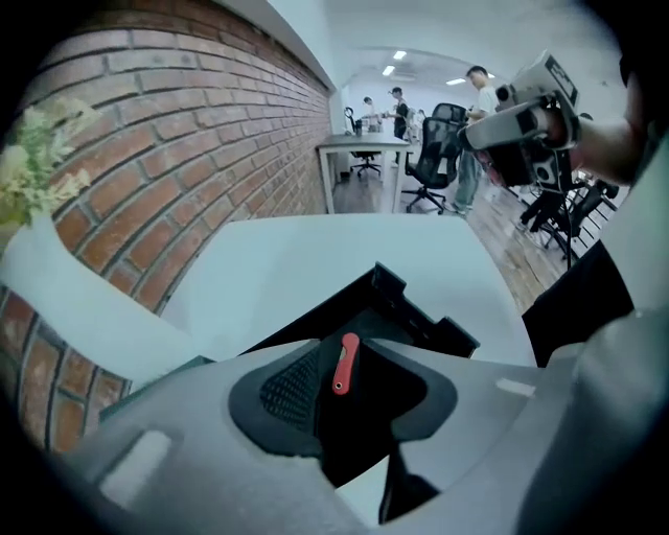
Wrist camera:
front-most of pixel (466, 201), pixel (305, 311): pixel (305, 311)
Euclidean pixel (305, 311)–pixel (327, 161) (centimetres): 155
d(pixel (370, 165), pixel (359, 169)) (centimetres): 26
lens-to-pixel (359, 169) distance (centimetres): 277
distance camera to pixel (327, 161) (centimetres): 135
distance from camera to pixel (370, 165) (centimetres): 260
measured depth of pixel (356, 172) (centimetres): 273
